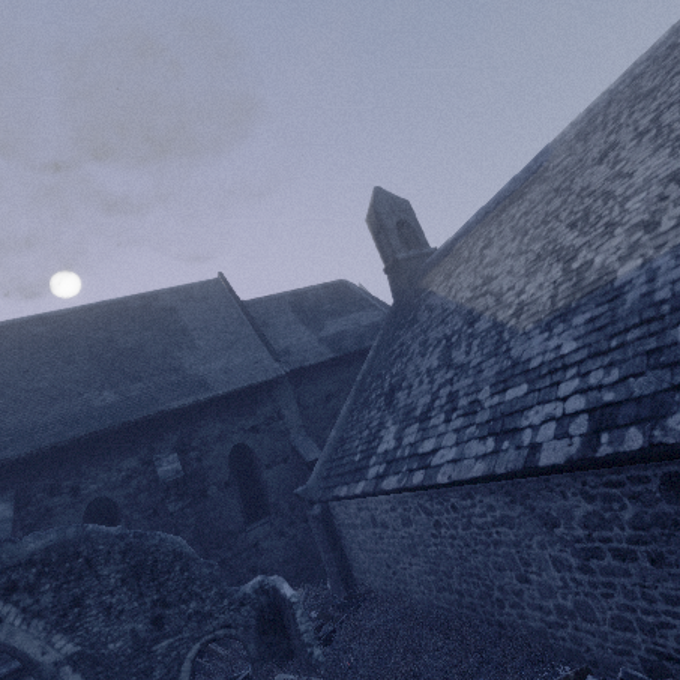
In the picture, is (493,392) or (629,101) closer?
(493,392)

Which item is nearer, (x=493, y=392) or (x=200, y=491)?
(x=493, y=392)

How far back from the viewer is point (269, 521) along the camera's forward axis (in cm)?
1681

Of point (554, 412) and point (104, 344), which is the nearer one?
point (554, 412)

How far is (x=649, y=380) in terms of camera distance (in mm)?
5170

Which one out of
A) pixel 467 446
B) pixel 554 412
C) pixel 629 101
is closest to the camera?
pixel 554 412

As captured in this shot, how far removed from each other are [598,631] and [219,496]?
12.5 meters

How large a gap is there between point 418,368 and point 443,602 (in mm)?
5111

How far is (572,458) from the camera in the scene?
224 inches

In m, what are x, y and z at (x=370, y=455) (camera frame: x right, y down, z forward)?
(0.81, 2.89, 12.66)

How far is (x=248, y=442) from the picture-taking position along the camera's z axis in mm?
17380

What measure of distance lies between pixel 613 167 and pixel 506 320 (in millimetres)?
3409

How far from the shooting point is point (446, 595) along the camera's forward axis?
9.78 meters

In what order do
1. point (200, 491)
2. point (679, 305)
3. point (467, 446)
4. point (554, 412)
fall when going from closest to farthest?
point (679, 305), point (554, 412), point (467, 446), point (200, 491)

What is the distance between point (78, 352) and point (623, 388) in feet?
61.0

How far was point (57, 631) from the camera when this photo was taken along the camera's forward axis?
1065 centimetres

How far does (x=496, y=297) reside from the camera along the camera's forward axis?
1010 centimetres

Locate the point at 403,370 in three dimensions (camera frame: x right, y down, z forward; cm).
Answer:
(182, 79, 1369)

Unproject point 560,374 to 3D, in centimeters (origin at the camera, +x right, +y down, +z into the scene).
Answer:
(314, 47, 672)

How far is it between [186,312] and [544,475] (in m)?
17.6

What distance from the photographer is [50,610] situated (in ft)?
35.1

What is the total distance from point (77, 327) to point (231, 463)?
8.63 m

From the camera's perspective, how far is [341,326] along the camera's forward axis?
70.3 feet
